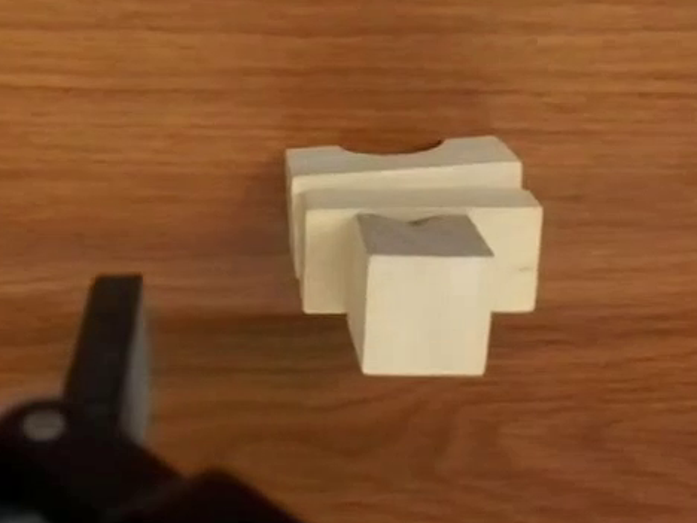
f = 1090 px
Q1. Using depth, how far is the spot at <201, 73> from the spot at <510, 362>?
A1. ~13.3 cm.

Q2. Locate a small block and estimate the distance from the camera (cm).
A2. <425, 315>, 26.3 cm

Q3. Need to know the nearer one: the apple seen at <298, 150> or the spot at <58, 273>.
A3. This image doesn't seem to have an apple in it.

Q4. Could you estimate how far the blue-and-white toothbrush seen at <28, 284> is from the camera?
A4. This image doesn't seem to have a blue-and-white toothbrush in it.

Q5. So how far away from us is the spot at <314, 254> in this picture?
A5. ~28.6 cm.

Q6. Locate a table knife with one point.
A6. I can't see the table knife here.

